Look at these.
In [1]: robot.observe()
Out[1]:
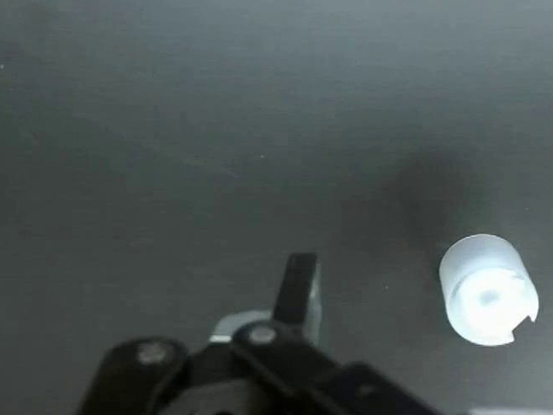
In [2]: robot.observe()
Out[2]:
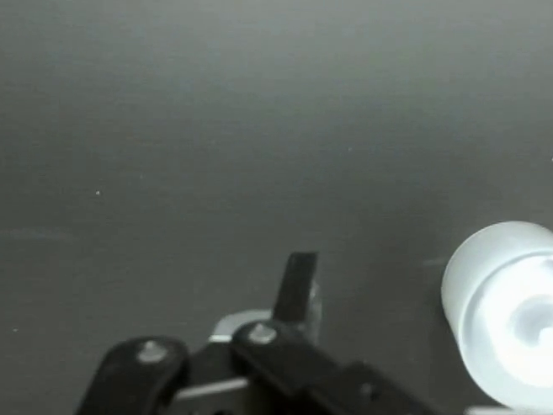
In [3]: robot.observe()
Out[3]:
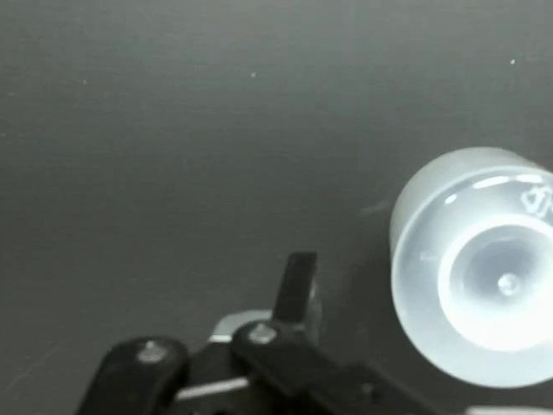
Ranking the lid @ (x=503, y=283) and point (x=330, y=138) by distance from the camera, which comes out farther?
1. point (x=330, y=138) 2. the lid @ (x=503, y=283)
1.
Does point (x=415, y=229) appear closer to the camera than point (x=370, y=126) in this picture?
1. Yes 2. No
1.
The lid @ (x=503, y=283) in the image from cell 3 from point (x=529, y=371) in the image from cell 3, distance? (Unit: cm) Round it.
3 cm
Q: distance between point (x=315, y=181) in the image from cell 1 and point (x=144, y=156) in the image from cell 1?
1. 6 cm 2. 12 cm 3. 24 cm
2.
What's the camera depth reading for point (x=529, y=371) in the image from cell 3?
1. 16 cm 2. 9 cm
1.
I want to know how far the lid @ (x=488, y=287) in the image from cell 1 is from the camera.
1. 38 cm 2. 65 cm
1.
